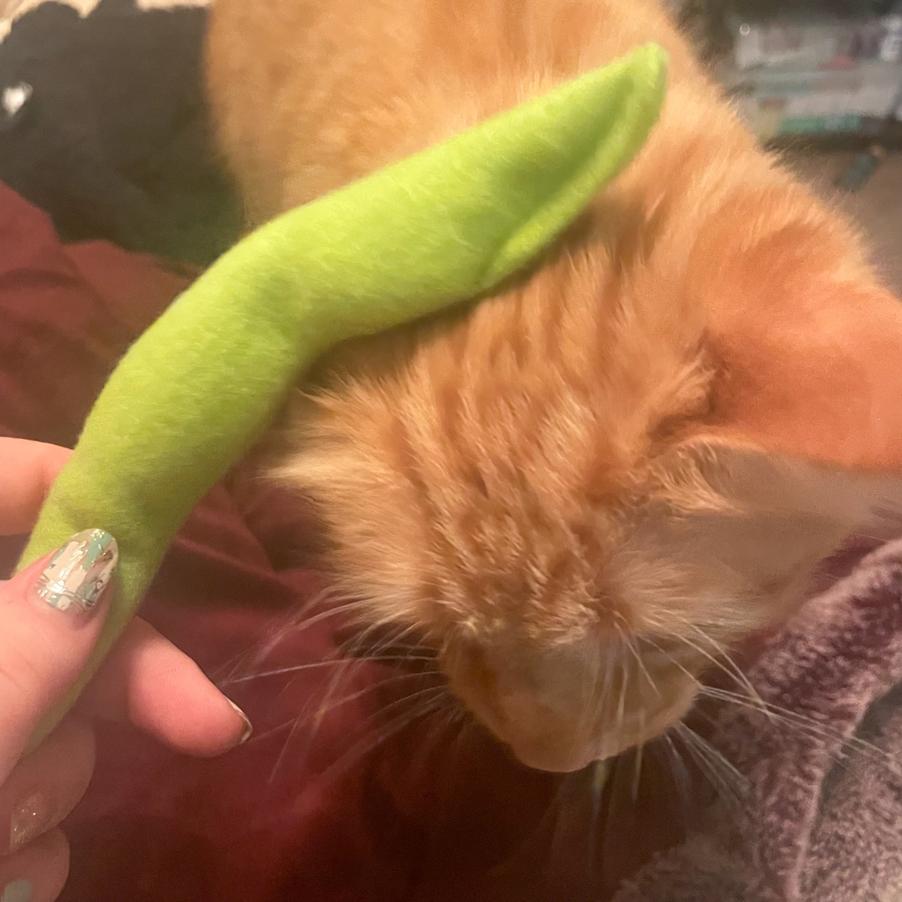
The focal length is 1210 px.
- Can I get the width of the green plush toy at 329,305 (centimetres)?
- 2.5 centimetres.
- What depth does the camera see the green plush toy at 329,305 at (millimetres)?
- 231 millimetres.
